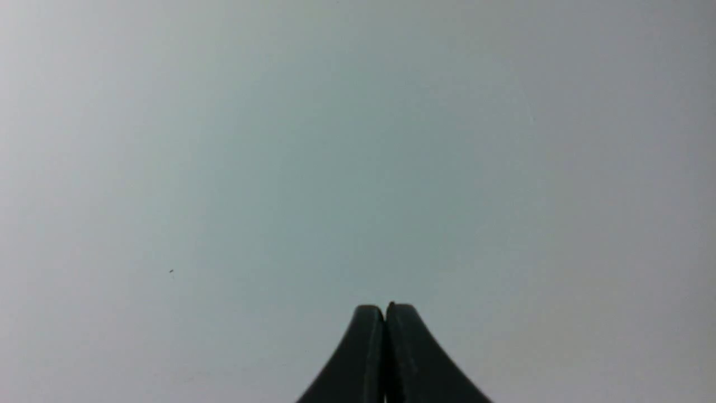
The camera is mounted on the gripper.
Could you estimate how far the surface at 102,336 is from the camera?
23.8 in
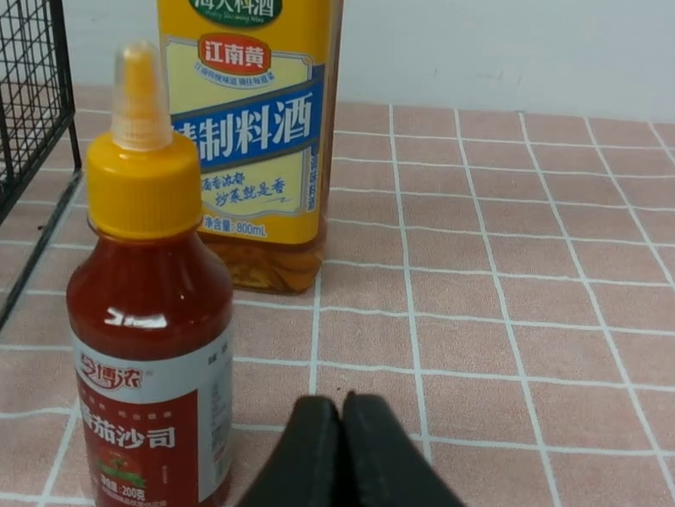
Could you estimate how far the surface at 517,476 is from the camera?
13.1 in
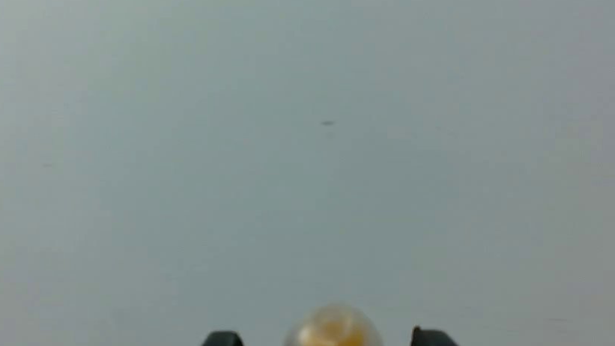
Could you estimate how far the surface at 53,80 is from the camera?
22.4 in
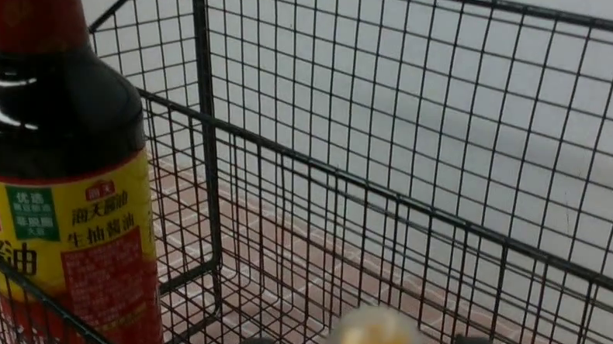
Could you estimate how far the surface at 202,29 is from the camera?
16.7 in
